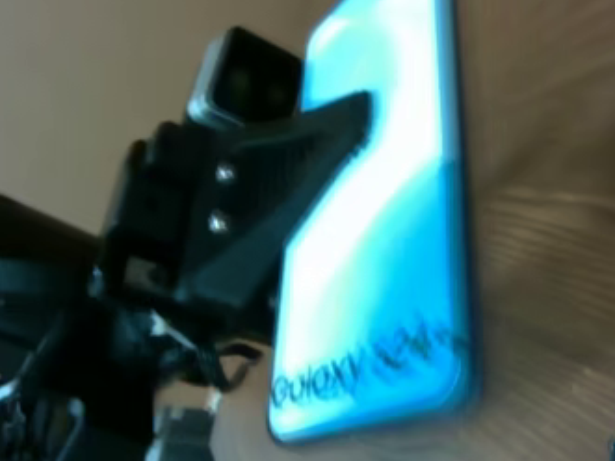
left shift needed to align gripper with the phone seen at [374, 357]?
no
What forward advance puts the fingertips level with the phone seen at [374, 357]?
The phone seen at [374, 357]: 1.5 in.
